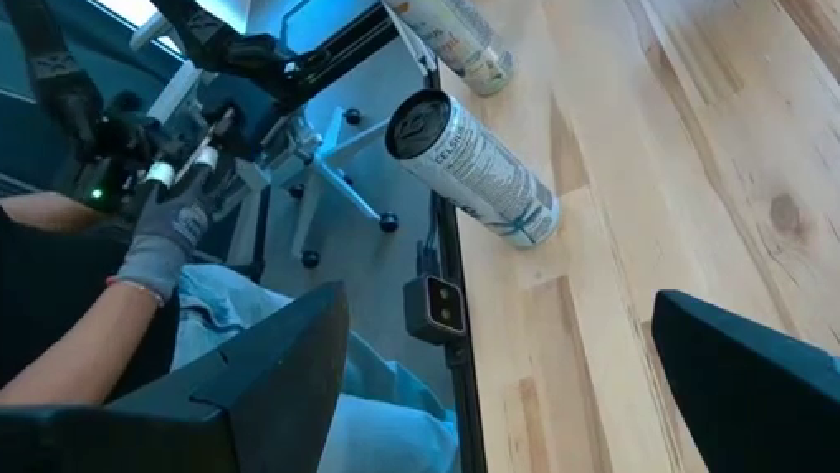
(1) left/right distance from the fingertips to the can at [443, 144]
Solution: left: 2.3 cm
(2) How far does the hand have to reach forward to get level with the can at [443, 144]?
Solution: 24.4 cm
